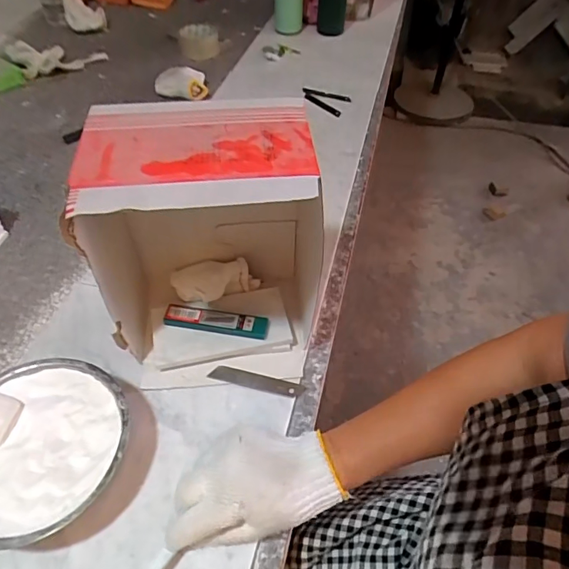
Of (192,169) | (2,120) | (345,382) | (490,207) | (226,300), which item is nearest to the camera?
(192,169)

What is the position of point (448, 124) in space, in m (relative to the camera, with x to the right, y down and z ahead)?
(0.854, -0.833, 2.435)

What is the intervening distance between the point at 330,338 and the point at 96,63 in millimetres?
878

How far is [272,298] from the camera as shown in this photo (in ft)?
1.790

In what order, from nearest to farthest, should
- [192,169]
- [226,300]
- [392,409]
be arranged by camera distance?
[192,169], [392,409], [226,300]

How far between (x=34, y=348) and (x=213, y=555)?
1.025ft

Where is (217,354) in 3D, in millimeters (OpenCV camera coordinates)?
(-73, 76, 513)

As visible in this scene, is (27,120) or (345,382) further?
(345,382)

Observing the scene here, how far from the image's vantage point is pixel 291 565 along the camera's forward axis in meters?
0.459

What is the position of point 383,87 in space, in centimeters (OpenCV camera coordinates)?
(21.3, -42.5, 100.8)

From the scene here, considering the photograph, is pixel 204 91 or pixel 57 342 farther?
pixel 204 91

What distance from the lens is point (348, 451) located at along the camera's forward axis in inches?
15.52

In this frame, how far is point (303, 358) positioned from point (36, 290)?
358mm

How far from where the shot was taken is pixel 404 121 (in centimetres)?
235.7

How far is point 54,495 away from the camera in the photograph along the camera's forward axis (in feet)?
1.281

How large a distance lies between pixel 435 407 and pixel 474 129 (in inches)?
95.90

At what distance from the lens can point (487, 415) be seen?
0.282 m

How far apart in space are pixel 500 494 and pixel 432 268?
157.9 cm

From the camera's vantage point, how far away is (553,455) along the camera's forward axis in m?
0.220

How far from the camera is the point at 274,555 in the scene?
409 mm

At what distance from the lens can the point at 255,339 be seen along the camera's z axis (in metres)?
0.515

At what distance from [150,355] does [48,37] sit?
105.8 centimetres

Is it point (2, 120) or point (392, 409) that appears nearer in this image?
point (392, 409)
